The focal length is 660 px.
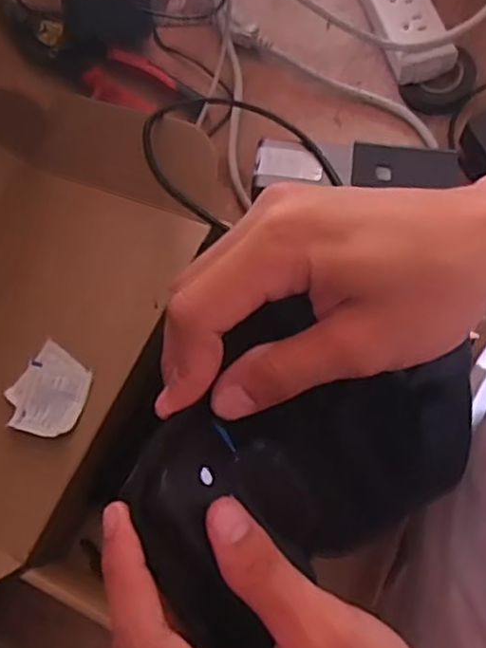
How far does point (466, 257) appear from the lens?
0.758ft

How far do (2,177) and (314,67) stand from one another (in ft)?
0.98

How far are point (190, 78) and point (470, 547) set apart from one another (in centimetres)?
45.3

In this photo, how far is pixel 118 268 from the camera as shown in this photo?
49.2 cm

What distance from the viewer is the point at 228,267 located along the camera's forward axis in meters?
0.23

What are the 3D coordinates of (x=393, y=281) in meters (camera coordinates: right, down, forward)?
(0.052, -0.015, 0.227)

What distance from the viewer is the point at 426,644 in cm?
42.2

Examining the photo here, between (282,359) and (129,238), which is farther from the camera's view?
(129,238)

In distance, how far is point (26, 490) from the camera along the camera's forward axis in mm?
450

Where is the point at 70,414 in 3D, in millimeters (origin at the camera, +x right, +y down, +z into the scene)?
(-116, 60, 459)

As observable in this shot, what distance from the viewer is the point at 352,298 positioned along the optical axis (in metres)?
0.23

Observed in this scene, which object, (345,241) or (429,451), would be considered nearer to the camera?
(345,241)

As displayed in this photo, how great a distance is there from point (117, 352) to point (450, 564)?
253mm

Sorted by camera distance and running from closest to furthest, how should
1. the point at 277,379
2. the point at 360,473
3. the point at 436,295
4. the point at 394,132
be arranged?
the point at 436,295
the point at 277,379
the point at 360,473
the point at 394,132

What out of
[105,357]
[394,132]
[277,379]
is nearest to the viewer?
[277,379]

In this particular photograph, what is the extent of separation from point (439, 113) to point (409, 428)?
0.35 metres

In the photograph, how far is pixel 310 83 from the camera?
0.58 meters

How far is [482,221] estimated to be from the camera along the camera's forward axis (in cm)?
23.8

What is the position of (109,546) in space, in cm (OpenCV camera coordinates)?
(-4.6, 7.7, 24.0)

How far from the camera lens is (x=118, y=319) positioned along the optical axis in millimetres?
479

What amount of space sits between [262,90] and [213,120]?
0.05 metres

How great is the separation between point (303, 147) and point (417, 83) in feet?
0.43

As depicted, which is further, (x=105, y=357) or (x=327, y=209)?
(x=105, y=357)
